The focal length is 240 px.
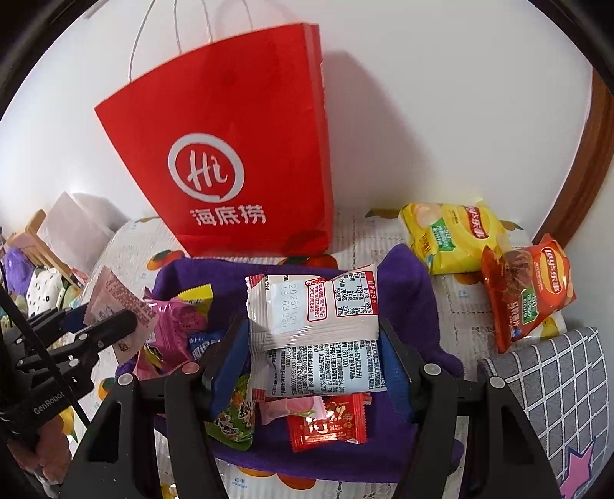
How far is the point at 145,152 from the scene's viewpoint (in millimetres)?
178

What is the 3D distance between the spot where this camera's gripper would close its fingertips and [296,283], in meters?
0.029

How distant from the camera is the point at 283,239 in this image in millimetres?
284

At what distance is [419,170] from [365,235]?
130mm

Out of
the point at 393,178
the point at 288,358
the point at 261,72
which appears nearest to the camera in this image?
the point at 288,358

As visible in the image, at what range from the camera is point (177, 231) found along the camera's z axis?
0.955 ft

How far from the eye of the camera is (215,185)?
0.709 ft

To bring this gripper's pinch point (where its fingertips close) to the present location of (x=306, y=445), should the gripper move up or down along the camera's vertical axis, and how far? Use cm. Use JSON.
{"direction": "down", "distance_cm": 12.8}

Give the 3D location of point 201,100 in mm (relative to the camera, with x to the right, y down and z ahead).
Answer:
(-88, -128, 140)

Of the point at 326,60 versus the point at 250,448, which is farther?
the point at 326,60

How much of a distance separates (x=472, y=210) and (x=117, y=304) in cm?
41.5

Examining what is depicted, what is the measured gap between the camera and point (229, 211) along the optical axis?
248 millimetres

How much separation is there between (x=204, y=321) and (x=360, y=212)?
0.909ft

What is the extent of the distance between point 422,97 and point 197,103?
257 mm

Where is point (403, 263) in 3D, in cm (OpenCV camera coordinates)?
(10.2, 0.2, 24.9)

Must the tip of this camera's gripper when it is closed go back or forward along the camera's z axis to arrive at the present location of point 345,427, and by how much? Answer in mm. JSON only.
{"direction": "forward", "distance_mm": 36}

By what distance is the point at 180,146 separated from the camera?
0.574ft

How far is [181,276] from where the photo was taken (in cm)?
28.7

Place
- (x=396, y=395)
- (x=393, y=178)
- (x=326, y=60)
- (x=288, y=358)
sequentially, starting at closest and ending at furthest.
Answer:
(x=396, y=395) < (x=288, y=358) < (x=326, y=60) < (x=393, y=178)

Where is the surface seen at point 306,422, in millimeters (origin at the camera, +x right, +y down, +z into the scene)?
(-4, 143, 175)

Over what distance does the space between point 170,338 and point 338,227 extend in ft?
0.902

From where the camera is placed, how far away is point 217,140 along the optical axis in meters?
0.172

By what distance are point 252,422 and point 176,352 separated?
11.3 centimetres

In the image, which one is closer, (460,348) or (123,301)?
(123,301)

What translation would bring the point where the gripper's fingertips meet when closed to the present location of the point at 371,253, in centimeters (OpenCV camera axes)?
(8.1, -4.7, 18.8)

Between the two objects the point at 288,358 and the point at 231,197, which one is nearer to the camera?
the point at 288,358

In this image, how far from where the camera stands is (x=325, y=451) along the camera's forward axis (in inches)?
6.45
